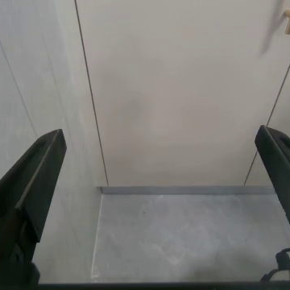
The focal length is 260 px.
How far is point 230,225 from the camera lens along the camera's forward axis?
0.766m

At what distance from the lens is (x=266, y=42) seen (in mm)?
471

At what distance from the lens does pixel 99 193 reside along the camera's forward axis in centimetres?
80.7

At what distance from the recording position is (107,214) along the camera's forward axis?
31.09 inches

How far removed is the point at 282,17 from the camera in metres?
0.448

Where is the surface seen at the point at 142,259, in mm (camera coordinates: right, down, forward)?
(-6, 306, 698)

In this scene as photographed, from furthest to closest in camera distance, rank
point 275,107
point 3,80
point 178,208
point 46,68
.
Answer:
point 178,208 > point 275,107 > point 46,68 > point 3,80

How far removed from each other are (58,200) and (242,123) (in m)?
0.429

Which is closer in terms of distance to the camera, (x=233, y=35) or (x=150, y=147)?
(x=233, y=35)

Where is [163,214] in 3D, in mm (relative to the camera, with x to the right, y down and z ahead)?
(54, 211, 791)

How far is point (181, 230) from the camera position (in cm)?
75.6

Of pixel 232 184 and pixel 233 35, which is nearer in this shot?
pixel 233 35

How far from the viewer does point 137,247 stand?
0.720 metres

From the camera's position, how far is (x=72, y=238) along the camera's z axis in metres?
0.509

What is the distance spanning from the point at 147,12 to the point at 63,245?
0.423 meters

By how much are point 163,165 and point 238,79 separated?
0.956ft

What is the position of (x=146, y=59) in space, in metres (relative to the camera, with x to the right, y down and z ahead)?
(0.002, -0.158, 0.489)

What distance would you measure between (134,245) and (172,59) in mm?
504

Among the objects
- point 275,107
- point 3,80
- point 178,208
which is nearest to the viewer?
point 3,80

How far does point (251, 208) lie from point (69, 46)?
68.0 cm

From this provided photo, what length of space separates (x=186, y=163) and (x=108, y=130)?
22.7cm

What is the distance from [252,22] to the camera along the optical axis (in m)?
0.445

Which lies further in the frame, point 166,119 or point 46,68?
point 166,119
